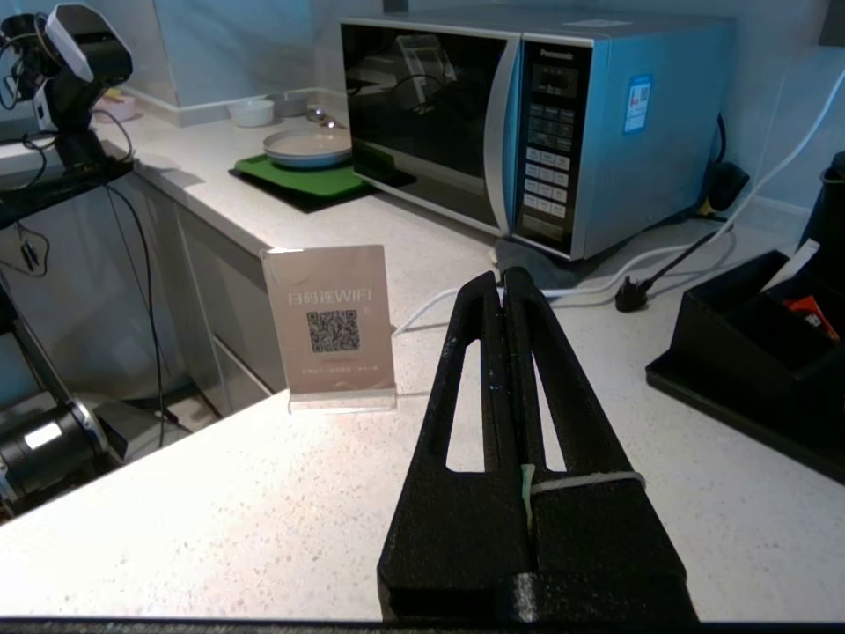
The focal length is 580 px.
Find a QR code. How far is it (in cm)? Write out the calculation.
Pixel: (334, 327)
Edge pixels: (310, 333), (358, 329)
Apparent size = √((358 - 310)² + (333 - 329)²) = 48 px
True size ≈ 4.3 cm
Depth = focal length · true size / apparent size = 580 · 4.3 / 48 = 52.0 cm
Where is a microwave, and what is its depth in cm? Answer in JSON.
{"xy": [533, 113], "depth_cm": 66.6}
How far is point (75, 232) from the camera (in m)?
1.441
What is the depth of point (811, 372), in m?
0.475
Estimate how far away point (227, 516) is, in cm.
43.6
